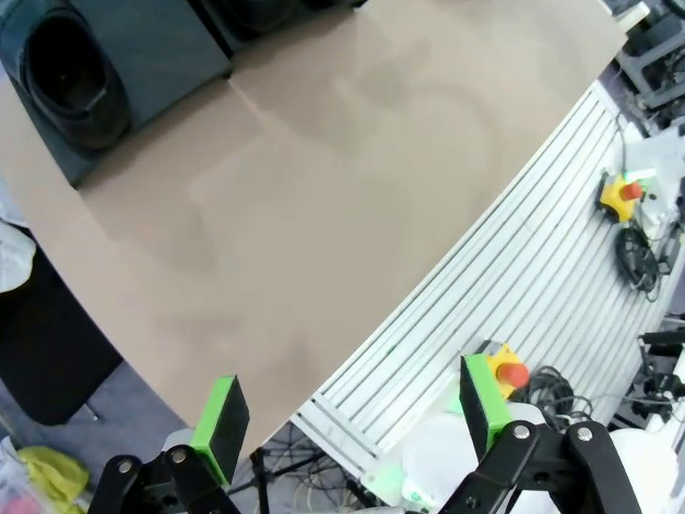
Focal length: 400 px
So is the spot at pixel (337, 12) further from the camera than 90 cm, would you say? No.
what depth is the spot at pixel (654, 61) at 180.1 cm.
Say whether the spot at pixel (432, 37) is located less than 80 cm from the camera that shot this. Yes.
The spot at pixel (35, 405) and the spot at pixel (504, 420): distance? 109.3 cm.
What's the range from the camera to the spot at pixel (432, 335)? 62.3 cm.
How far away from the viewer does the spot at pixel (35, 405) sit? 73.4 cm.
